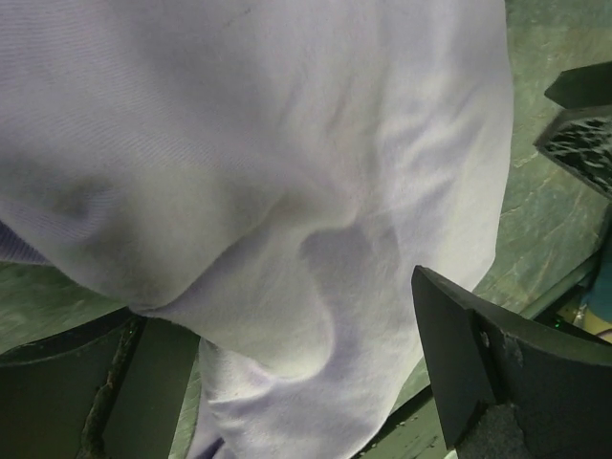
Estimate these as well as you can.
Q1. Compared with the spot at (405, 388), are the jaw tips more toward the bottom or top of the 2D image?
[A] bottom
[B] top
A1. [B]

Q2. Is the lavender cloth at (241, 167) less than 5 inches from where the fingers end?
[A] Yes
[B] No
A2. [A]

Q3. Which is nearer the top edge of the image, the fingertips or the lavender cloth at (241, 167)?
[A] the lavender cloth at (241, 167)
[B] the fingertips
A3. [A]

